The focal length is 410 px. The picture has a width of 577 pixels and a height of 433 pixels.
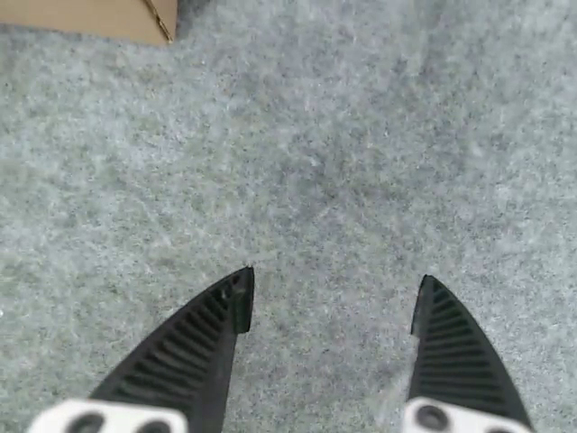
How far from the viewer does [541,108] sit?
0.609ft

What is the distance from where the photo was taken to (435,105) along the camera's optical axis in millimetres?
180

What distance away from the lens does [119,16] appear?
0.434 feet

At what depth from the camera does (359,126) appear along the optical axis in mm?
177

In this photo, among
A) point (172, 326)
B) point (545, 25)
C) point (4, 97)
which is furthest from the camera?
point (545, 25)

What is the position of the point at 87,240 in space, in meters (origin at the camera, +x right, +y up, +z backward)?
(-0.087, -0.010, -0.169)

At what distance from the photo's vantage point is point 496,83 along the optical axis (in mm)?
182

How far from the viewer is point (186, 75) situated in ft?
0.548

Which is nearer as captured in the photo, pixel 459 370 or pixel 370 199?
pixel 459 370

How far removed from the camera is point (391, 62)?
0.580ft

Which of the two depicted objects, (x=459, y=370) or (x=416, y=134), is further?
(x=416, y=134)

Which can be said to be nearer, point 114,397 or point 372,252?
point 114,397

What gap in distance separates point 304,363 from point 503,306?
0.099 m

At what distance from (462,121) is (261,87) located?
90mm

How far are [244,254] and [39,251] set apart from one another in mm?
83

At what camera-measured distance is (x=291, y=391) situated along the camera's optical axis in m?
0.188

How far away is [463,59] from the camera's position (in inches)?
7.09

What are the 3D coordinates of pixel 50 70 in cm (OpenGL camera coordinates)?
(-9.8, 5.8, -16.1)

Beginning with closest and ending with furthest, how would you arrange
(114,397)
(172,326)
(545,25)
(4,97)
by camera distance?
(114,397) < (172,326) < (4,97) < (545,25)

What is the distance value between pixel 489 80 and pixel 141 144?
154mm

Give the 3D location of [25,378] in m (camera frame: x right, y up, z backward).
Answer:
(-0.115, -0.068, -0.172)

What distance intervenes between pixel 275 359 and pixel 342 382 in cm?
3.4

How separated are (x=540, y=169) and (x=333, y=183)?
0.321 ft
